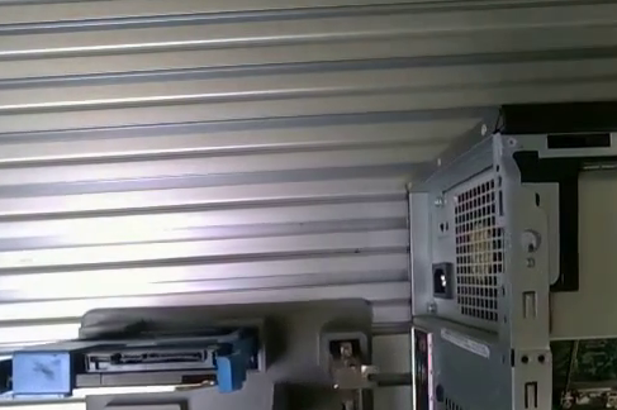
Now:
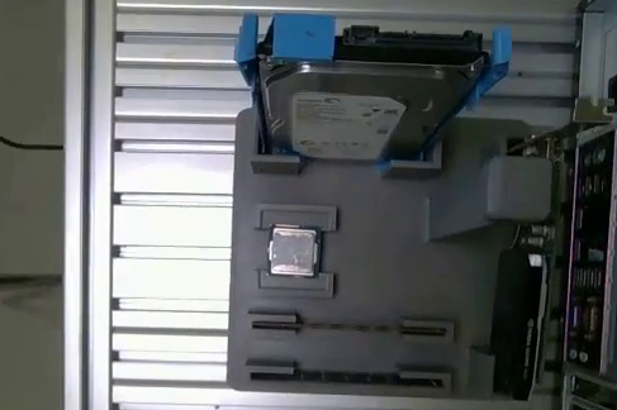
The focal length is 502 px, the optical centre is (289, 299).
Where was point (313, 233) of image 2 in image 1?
out of view
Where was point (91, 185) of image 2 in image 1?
out of view
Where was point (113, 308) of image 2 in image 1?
out of view
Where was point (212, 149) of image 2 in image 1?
hidden
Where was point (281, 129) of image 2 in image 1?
hidden
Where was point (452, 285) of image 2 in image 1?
out of view
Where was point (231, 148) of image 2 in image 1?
hidden
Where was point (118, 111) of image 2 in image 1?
out of view
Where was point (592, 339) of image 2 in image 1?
out of view
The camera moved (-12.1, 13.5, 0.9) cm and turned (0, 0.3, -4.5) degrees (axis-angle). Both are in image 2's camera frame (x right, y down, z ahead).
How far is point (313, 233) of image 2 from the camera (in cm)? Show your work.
Same point in image 1: out of view, so can't triangulate
Estimated depth ≈ 35.5 cm
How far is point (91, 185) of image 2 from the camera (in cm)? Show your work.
Same point in image 1: out of view, so can't triangulate
Estimated depth ≈ 37.4 cm
